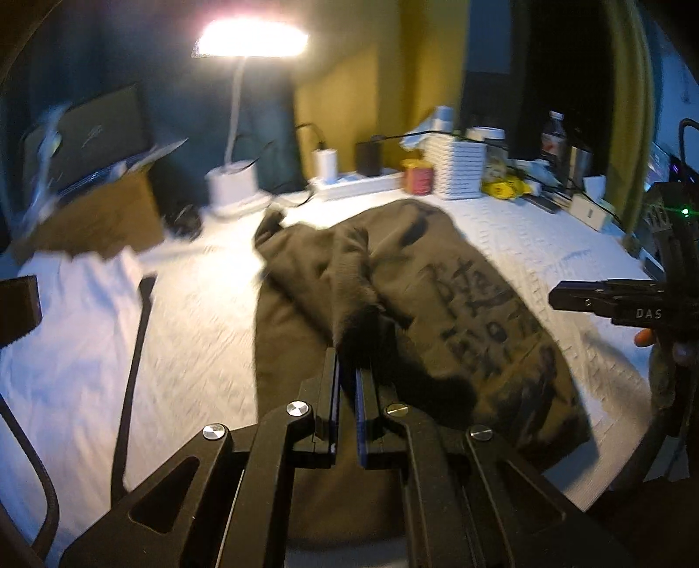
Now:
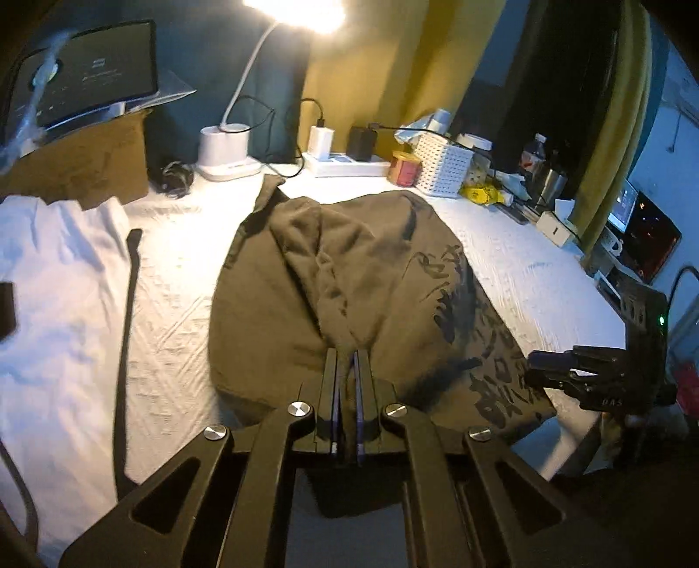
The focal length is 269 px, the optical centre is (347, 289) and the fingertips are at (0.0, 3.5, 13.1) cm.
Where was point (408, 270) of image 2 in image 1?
[415, 284]
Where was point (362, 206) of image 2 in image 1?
[362, 223]
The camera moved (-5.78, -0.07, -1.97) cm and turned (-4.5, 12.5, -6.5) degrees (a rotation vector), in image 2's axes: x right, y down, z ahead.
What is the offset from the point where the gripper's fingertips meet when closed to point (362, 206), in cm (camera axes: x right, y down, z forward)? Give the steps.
Same point in image 1: (362, 223)
Lens distortion: small
With the camera's turn undone = (362, 223) rotated by (4.5, -12.5, 6.5) degrees = (312, 198)
Shift in x = 312 - 362 = -50 px
Pixels from centre = 312 - 347 = -35 px
Depth = (focal length * move right - pixels from centre * move ahead) / shift = (269 * (-5.78) - (-35) * (-1.97)) / (-50) = (-1554.82 - 68.95) / (-50) = -1623.77 / (-50) = 32.5 cm
Right of the camera ≈ 1.8 cm
Down from the camera ≈ -10.2 cm
From the fingertips = (right, down, depth) - fingertips = (1.8, -10.2, 32.5) - (0.0, 3.5, 13.1) = (1.8, -13.7, 19.4) cm
Would the fingertips close on that exact spot? no
